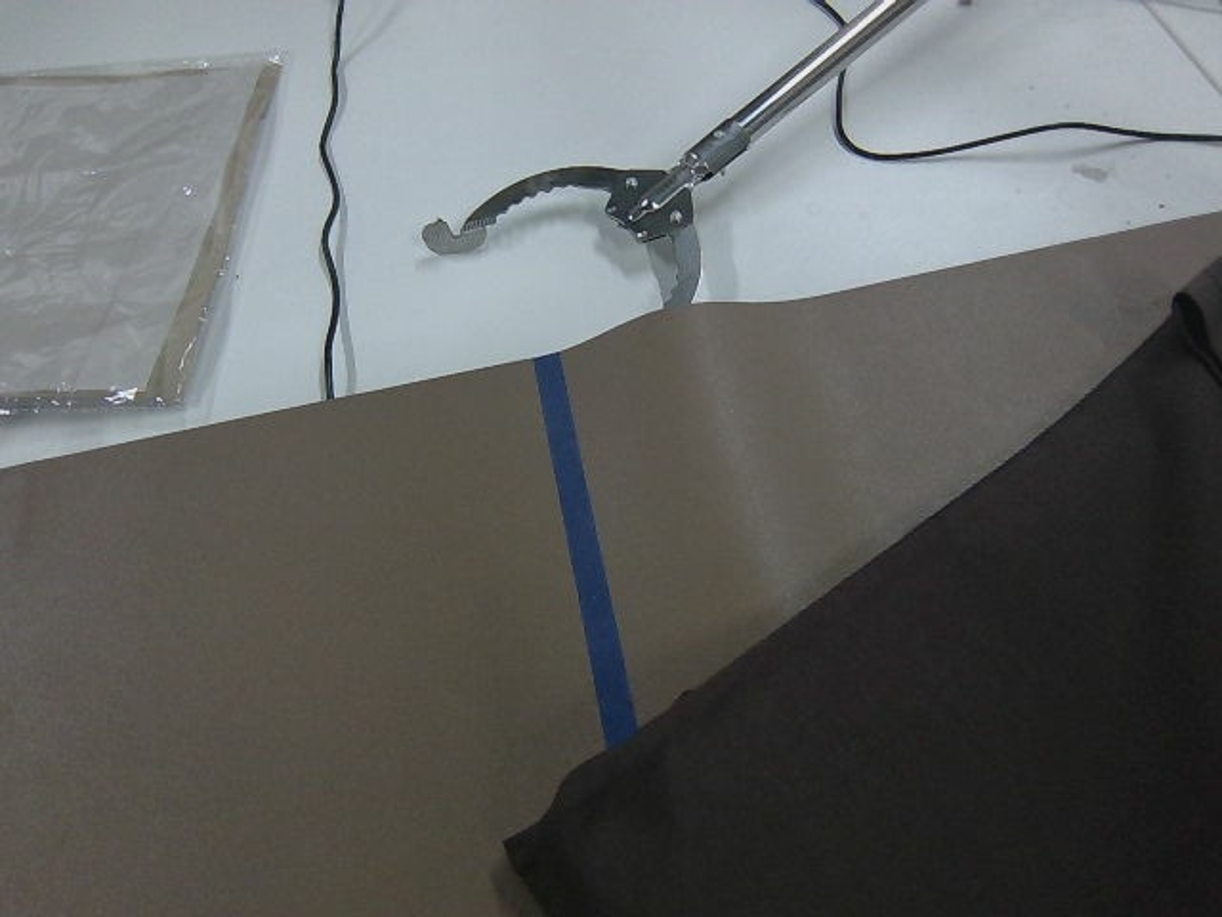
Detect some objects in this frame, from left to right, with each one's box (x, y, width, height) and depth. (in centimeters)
1. clear plastic bag: [0, 57, 281, 356], 53.7 cm
2. brown fabric sheet: [0, 216, 1222, 701], 27.7 cm
3. black cloth: [506, 262, 716, 655], 24.3 cm

